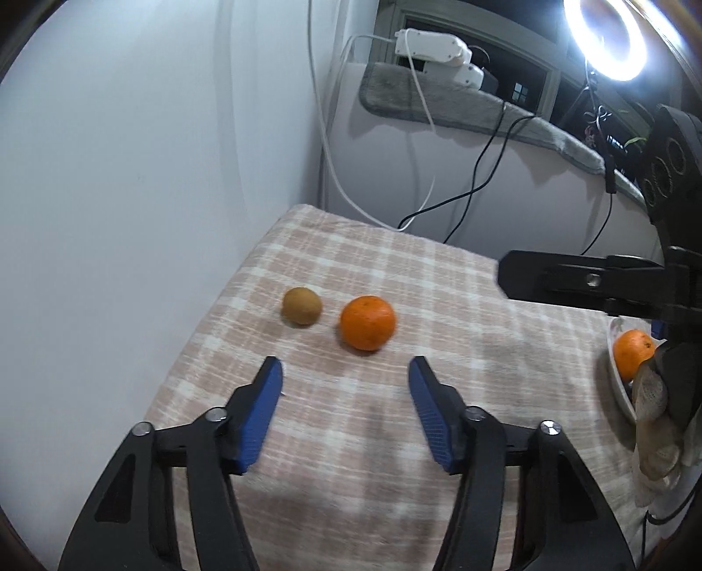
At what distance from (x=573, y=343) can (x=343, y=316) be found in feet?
0.85

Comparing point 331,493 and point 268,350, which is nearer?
point 331,493

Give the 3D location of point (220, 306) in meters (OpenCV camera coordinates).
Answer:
(-0.097, 0.011, 0.193)

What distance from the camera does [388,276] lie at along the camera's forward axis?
0.25 metres

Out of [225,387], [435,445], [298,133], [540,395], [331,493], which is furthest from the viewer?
[298,133]

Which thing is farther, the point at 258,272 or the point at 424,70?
the point at 424,70

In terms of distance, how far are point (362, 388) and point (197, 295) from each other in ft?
0.42

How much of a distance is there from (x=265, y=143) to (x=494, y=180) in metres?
0.35

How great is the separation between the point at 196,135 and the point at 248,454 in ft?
0.53

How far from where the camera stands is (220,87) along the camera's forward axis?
0.12m

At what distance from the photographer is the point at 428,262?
0.892 ft

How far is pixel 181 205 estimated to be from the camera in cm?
13.0

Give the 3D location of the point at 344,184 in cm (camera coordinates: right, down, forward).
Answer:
(-0.3, -18.0, 42.8)

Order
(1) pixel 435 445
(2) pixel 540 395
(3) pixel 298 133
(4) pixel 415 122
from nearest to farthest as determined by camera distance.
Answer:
(1) pixel 435 445
(2) pixel 540 395
(3) pixel 298 133
(4) pixel 415 122

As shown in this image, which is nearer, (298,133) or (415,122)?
(298,133)

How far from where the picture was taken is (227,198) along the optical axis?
17.8cm

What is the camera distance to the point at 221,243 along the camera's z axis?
0.616 ft

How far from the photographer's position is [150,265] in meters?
0.12

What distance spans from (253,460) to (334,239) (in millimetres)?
232

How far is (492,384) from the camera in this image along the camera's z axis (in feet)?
0.58

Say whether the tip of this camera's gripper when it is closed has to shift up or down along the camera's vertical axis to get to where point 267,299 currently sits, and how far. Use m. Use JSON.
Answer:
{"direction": "up", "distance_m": 0.029}

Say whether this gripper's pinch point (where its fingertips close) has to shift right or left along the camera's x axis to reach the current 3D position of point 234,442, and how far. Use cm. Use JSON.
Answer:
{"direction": "left", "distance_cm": 3.3}

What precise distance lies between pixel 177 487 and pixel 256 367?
0.10 metres

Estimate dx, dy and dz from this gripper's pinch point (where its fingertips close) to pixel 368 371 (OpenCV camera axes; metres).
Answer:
(0.015, 0.019, 0.046)

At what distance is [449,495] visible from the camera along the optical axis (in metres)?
0.12

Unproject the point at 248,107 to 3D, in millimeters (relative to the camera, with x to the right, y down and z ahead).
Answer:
(-74, -140, 161)

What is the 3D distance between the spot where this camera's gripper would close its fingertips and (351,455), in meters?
0.06
